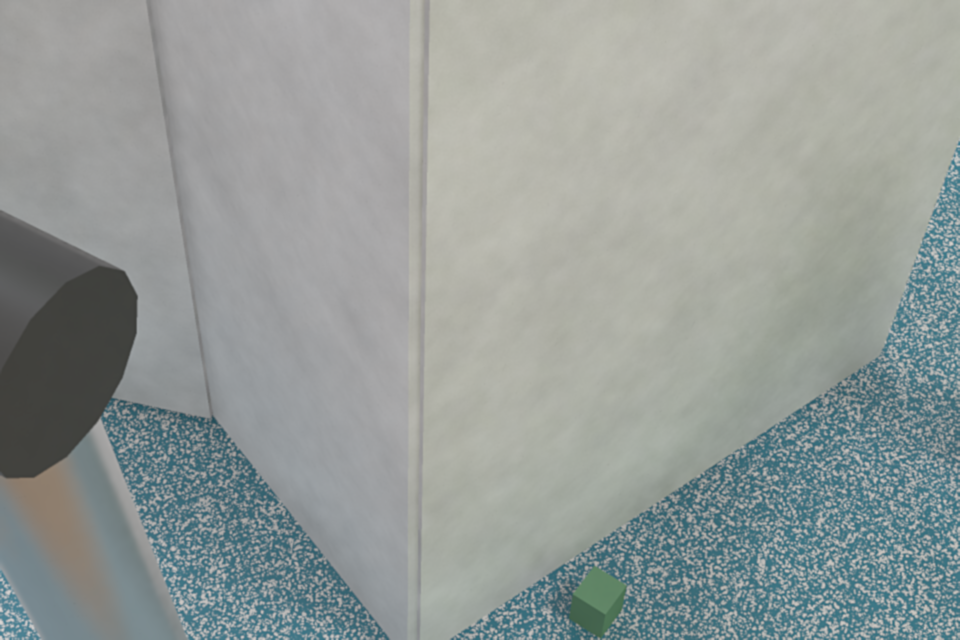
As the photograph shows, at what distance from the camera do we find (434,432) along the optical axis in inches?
37.21

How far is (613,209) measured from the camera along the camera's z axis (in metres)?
0.90

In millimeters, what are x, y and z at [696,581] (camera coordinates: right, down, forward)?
(150, 182, 1192)

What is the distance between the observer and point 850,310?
1217mm

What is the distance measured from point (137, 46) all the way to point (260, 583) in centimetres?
39.7

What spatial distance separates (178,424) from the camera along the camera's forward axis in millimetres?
1257

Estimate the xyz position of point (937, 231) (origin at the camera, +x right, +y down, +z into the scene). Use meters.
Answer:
(0.373, -0.072, 1.400)

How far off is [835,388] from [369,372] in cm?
48.8

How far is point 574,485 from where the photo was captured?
1116 mm

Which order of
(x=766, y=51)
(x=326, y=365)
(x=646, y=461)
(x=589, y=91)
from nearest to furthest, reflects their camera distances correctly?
1. (x=589, y=91)
2. (x=766, y=51)
3. (x=326, y=365)
4. (x=646, y=461)

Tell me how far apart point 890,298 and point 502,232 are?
495 mm

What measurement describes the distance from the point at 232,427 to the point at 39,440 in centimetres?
66.4

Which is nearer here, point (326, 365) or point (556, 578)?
point (326, 365)

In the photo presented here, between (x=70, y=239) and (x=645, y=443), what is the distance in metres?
0.40

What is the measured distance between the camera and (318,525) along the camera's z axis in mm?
1169

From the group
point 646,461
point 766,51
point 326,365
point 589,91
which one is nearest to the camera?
point 589,91

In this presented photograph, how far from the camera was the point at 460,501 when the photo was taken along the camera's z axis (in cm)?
102.5

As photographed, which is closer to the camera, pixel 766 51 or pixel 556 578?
pixel 766 51

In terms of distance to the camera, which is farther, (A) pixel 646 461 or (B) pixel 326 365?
(A) pixel 646 461

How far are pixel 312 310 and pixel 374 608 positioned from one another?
271 mm

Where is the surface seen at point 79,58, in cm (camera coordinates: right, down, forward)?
(-23.1, -15.1, 99.0)

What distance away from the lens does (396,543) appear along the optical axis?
3.428 feet

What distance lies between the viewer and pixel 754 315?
111.5cm
